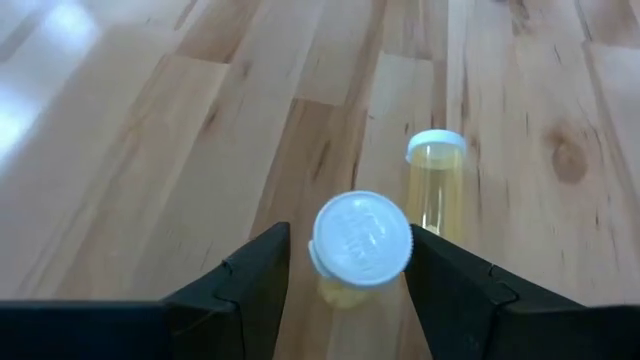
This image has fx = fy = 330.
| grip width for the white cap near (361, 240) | 2.6 cm |
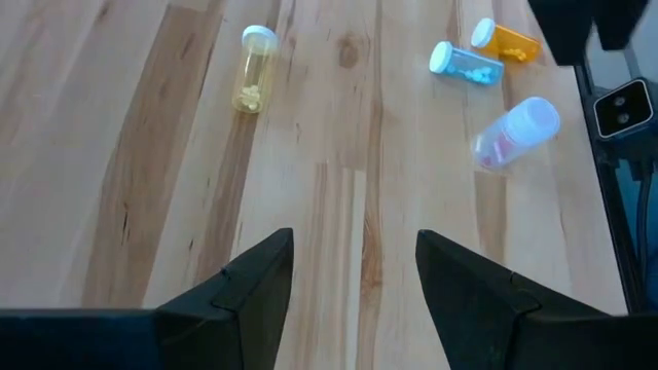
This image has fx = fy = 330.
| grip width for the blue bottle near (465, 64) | 2.4 cm |
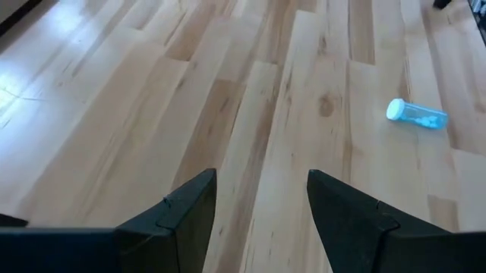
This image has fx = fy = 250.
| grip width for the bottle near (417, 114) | 2.4 cm |
